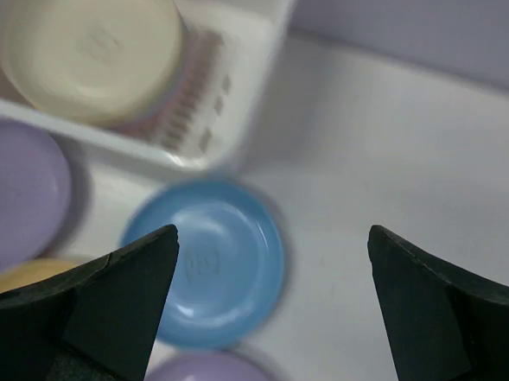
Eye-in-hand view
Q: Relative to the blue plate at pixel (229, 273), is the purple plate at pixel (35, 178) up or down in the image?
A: up
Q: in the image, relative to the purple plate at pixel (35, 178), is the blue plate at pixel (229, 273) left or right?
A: right
